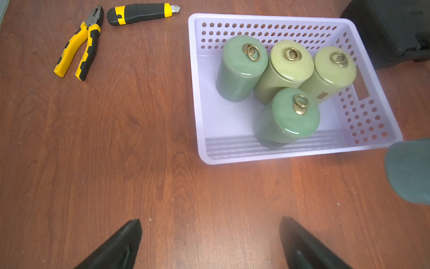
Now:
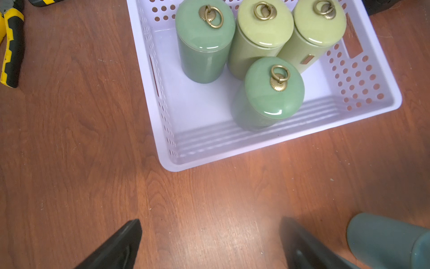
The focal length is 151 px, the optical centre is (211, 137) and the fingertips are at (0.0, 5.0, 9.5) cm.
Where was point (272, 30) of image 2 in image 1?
[297, 69]
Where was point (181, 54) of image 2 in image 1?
[219, 76]
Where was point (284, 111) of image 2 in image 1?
[301, 131]
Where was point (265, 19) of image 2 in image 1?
[292, 60]
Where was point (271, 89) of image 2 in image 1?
[293, 112]
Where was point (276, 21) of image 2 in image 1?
[300, 62]
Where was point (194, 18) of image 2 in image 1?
[238, 51]
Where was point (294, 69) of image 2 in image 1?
[312, 100]
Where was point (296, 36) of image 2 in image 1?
[315, 76]
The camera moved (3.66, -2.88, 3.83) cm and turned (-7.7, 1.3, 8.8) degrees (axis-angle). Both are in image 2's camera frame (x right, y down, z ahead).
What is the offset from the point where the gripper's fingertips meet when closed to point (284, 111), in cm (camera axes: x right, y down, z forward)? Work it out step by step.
In image 1: (301, 131)
Lens distortion: small, but non-square pixels can throw off triangulation
Depth ≈ 18.2 cm
Right of the camera = (x - centre x) · depth / focal length = (284 - 211) · 18.2 / 151 = 8.8 cm
Down from the camera = (y - centre y) · depth / focal length = (111 - 137) · 18.2 / 151 = -3.1 cm
Offset = (right, down, depth) - fingertips = (8.8, -3.1, 18.2) - (0.0, 5.0, 9.5) = (8.8, -8.1, 8.7) cm
If I closed now, would that point be between the fingertips? no
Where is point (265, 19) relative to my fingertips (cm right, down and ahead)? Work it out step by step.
In image 1: (292, 60)
Lens distortion: small, but non-square pixels can throw off triangulation
Depth ≈ 19.2 cm
Right of the camera ≈ 6.9 cm
Down from the camera ≈ -14.1 cm
Offset = (right, down, depth) - fingertips = (6.9, -14.1, 19.2) - (0.0, 5.0, 9.5) = (6.9, -19.1, 9.7) cm
If I closed now, would that point be between the fingertips? no
